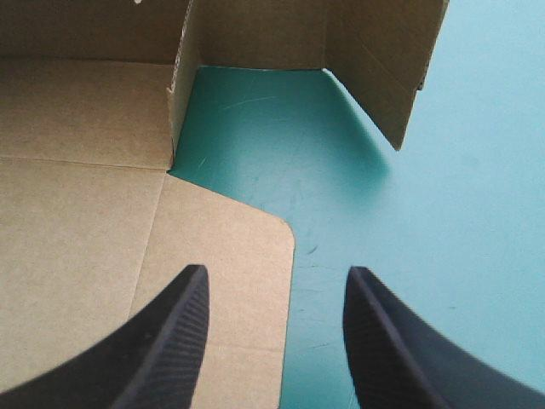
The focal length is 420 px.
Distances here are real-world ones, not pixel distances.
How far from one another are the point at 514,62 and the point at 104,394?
362 millimetres

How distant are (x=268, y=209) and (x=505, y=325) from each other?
0.516 feet

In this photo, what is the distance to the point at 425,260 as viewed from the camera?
26.5cm

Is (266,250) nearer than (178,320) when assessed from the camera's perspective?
No

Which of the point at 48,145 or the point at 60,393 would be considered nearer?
the point at 60,393

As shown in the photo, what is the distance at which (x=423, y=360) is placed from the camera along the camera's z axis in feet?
0.244

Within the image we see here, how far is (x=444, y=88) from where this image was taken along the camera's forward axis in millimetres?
322

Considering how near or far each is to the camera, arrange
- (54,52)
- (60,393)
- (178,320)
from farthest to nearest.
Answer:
1. (54,52)
2. (178,320)
3. (60,393)

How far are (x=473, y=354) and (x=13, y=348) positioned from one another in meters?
0.270

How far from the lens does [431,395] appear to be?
0.207 ft

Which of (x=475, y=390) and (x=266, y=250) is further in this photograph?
(x=266, y=250)

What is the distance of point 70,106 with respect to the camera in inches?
13.20

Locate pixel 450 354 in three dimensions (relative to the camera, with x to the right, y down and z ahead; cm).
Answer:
(3.2, 3.1, 7.7)

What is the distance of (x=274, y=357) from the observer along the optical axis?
0.246 metres

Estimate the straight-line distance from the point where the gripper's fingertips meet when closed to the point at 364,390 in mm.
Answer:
34

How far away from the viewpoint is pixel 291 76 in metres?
0.338

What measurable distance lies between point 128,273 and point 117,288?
11 millimetres

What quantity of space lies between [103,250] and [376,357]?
0.231 metres

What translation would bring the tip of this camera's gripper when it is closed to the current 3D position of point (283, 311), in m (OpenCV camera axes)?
(0.006, 0.045, 0.134)

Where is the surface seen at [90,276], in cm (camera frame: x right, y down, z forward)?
(-11.6, 5.9, 27.2)

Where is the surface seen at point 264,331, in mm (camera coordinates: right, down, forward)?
(-4, 87, 252)

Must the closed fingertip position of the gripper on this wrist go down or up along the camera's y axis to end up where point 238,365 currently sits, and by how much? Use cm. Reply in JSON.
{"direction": "down", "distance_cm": 7.3}

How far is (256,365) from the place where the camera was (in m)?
0.244

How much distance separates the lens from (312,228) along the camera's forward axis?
10.98 inches

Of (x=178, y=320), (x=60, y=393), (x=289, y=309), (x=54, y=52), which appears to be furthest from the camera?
(x=54, y=52)

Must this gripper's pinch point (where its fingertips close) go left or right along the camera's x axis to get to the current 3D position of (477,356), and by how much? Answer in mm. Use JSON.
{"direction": "right", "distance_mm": 115}
